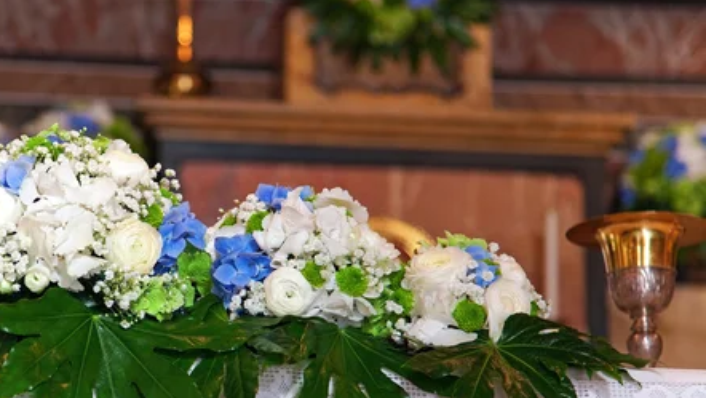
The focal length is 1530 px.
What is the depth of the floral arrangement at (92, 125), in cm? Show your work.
Endpoints: (22, 128), (147, 153)
True span ≈ 37.8 cm
Span in the image = √((147 − 22)² + (153 − 128)²) = 127 px
Depth = focal length × true span ÷ span in the image = 1530 × 37.8 ÷ 127 = 455.4 cm
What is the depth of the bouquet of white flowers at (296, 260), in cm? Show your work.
Endpoints: (207, 241), (405, 268)
True span ≈ 24.6 cm
Span in the image = √((405 − 207)² + (268 − 241)²) = 200 px
Depth = focal length × true span ÷ span in the image = 1530 × 24.6 ÷ 200 = 188.2 cm
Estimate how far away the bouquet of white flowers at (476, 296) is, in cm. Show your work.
Endpoints: (410, 311), (548, 311)
True span ≈ 17.0 cm
Span in the image = 548 − 410 = 138 px
Depth = focal length × true span ÷ span in the image = 1530 × 17.0 ÷ 138 = 188.5 cm
